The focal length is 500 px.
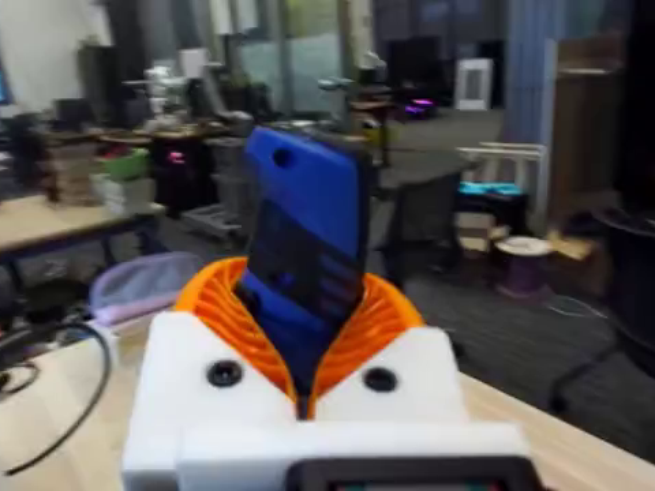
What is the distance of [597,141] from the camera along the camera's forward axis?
11.487 feet

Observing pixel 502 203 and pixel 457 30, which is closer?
pixel 502 203

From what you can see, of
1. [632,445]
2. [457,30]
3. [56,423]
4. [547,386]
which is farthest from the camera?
[457,30]

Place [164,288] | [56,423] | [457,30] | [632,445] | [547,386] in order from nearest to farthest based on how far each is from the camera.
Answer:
1. [56,423]
2. [164,288]
3. [632,445]
4. [547,386]
5. [457,30]

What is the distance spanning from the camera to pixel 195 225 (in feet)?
13.430

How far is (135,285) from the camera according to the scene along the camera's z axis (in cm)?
99.4

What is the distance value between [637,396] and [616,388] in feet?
0.286

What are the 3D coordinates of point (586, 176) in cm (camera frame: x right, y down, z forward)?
(176.7, -47.6, 356.4)

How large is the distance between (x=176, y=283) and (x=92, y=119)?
16.713 ft

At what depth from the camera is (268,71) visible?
5715mm

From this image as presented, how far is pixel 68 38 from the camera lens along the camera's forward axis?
18.069 ft

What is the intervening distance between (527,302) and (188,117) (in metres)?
3.474

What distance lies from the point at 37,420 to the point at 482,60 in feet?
18.551

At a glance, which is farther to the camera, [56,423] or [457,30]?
[457,30]

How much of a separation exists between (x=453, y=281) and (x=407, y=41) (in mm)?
3605

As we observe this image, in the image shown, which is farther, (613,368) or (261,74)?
(261,74)

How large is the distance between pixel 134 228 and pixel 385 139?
13.807 feet

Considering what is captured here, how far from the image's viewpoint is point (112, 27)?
5552 millimetres

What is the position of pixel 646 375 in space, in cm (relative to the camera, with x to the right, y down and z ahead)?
(140.6, 57.8, 233.1)

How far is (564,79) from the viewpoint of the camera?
3.263m

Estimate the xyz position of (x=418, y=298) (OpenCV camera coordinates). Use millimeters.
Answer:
(571, 334, 3235)

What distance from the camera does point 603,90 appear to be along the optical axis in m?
3.388

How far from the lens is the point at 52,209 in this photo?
2.431 metres
